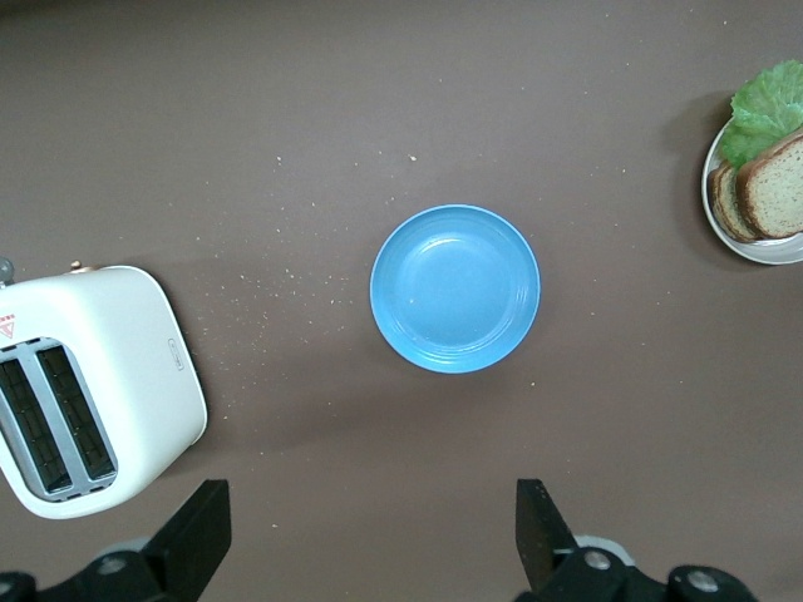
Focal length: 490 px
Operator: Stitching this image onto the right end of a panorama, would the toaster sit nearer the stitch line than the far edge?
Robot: yes
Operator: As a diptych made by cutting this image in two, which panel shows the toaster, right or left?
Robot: left
